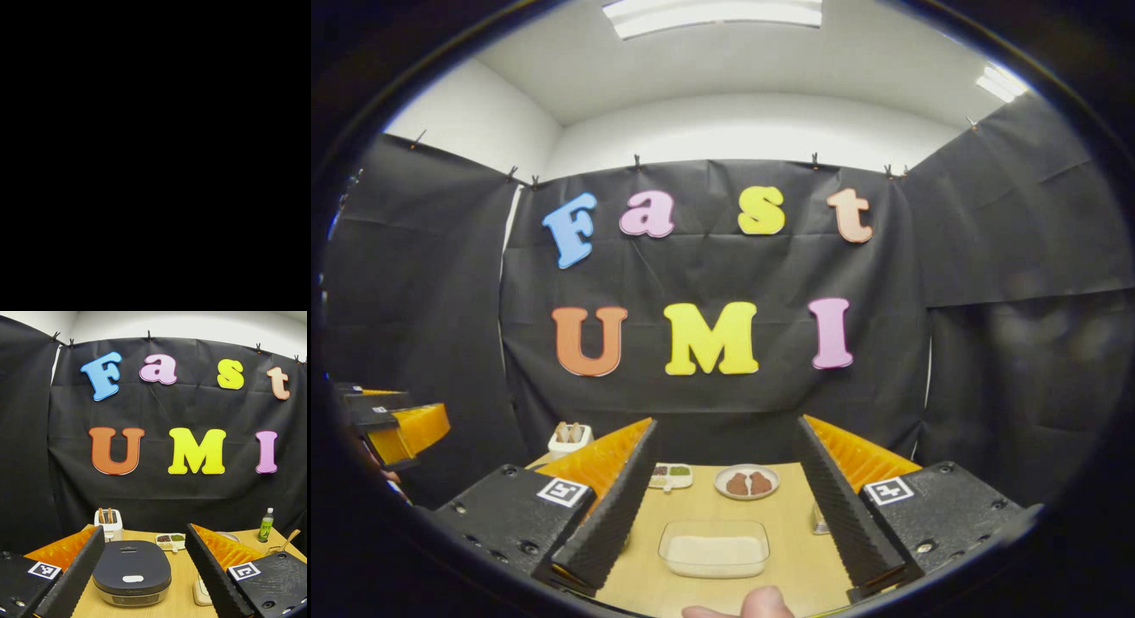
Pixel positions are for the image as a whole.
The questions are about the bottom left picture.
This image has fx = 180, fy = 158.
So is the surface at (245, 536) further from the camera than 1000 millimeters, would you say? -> No.
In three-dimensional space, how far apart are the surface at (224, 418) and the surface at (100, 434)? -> ~692 millimeters.
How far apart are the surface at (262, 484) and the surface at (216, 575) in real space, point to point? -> ~1026 millimeters.
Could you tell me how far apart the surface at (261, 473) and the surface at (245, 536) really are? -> ~417 millimeters.
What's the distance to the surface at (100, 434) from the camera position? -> ~922 millimeters.
